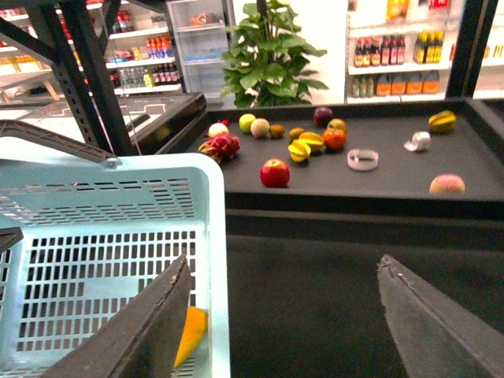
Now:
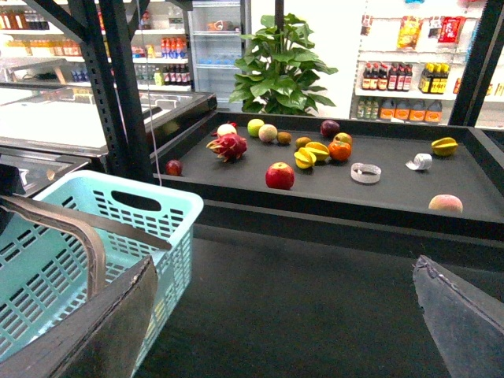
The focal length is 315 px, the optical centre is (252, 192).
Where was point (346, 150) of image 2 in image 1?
[340, 137]
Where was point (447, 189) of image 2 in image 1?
[448, 168]
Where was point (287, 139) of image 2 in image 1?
[280, 132]
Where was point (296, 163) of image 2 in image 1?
[291, 157]
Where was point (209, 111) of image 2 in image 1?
[199, 111]
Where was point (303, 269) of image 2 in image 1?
[304, 271]
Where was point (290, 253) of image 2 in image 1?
[289, 255]
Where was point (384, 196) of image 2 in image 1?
[383, 182]
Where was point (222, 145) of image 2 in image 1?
[214, 147]
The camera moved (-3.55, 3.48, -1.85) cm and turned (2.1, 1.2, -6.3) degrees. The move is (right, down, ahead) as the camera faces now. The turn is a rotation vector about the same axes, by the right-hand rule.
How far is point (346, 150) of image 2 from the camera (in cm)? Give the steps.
In image 1: (340, 137)
Lens distortion: small
Without the rotation = (340, 137) rotated by (-2.1, -1.2, 6.3) degrees = (337, 159)
Parallax in x = 337 − 346 = -9 px, too small to triangulate
Depth ≈ 116.0 cm
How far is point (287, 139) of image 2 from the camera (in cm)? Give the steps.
In image 1: (280, 132)
Lens distortion: small
Without the rotation = (280, 132) rotated by (-2.1, -1.2, 6.3) degrees = (279, 147)
Parallax in x = 279 − 287 = -8 px, too small to triangulate
Depth ≈ 132.8 cm
